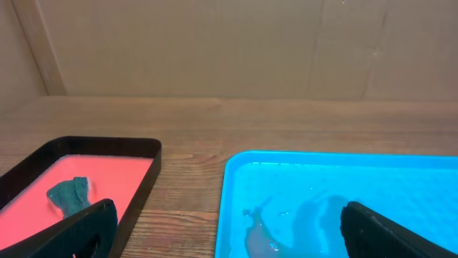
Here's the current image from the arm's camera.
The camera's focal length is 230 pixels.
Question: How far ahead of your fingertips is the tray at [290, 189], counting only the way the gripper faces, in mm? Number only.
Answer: 185

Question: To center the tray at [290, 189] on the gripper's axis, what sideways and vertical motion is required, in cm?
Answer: right 8.5; down 14.6

